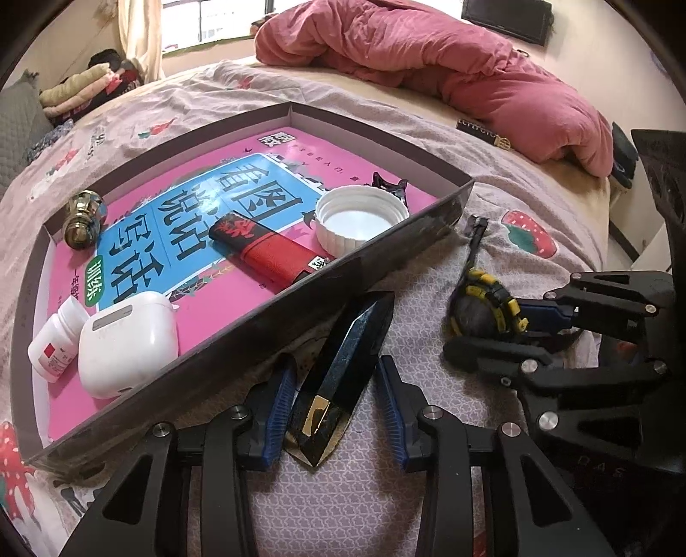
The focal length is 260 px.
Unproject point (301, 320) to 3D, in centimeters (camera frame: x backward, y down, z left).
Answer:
(-10.7, 1.1, 1.5)

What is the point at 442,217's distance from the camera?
0.14 meters

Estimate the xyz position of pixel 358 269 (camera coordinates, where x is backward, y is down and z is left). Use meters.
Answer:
(-0.111, -0.010, -0.008)

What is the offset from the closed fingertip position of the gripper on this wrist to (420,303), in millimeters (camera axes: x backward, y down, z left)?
(-8, -30, -44)

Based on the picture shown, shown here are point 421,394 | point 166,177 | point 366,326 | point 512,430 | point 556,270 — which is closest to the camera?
point 512,430

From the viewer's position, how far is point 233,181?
0.596 feet

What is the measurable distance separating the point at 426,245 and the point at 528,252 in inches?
3.62

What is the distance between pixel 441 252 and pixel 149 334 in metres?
0.17

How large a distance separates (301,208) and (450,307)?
109mm

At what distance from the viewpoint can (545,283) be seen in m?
0.15

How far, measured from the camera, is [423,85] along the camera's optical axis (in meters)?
0.51

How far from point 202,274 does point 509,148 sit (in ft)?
1.58

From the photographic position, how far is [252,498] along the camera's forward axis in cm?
7.8

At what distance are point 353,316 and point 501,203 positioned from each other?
18.6 cm

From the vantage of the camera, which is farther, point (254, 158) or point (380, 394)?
point (254, 158)

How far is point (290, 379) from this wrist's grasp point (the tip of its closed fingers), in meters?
0.03

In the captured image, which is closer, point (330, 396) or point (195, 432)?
point (195, 432)

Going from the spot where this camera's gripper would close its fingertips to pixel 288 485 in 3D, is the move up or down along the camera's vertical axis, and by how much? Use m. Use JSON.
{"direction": "down", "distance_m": 0.041}

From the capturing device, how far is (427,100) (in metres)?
0.48

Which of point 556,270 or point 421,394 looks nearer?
point 421,394

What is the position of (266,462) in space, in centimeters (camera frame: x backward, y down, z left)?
(-6.5, 4.9, 2.1)

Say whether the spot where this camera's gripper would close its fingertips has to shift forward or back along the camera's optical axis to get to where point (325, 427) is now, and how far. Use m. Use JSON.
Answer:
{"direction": "back", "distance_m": 0.038}

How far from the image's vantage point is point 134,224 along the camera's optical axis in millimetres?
154

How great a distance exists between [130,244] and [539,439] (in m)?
0.24

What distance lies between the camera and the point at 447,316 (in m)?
0.14

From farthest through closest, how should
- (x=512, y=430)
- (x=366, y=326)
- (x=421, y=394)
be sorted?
(x=366, y=326)
(x=421, y=394)
(x=512, y=430)

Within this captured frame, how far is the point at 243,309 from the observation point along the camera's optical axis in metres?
0.12
